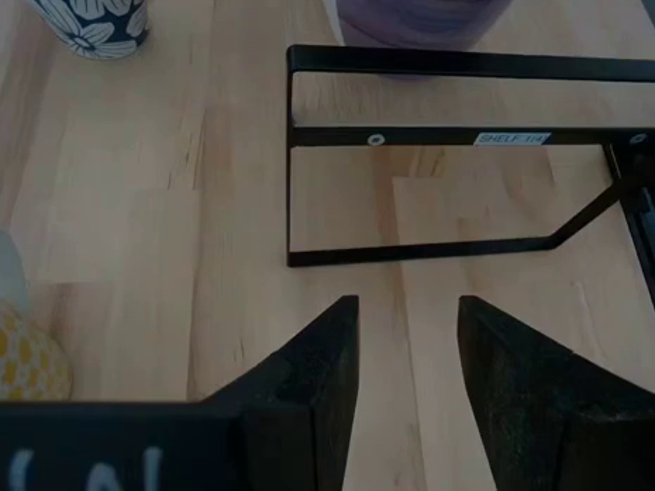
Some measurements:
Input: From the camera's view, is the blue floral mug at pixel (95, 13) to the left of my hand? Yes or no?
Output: yes
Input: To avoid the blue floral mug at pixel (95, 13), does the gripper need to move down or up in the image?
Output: down
